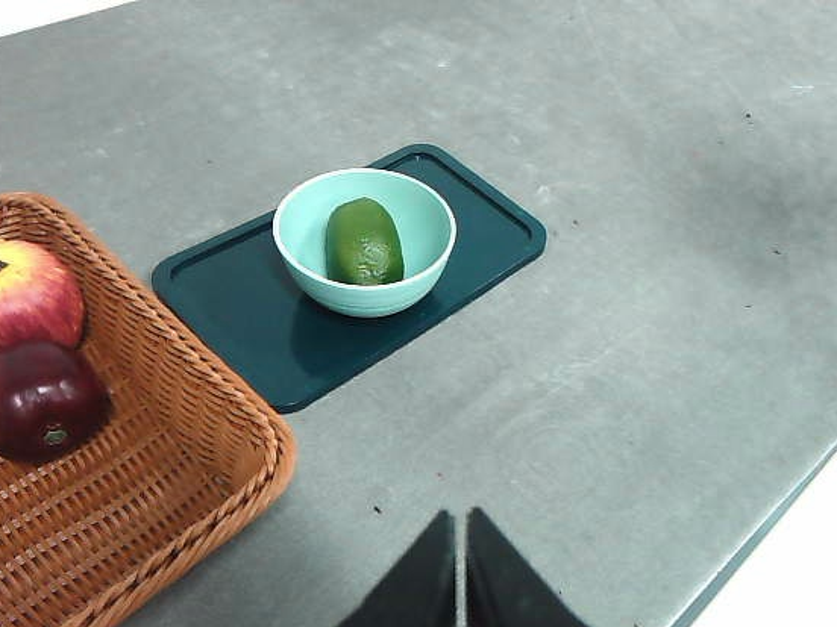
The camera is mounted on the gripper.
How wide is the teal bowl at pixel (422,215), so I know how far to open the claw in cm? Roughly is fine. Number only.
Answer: 12
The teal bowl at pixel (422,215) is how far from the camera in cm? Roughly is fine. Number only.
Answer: 49
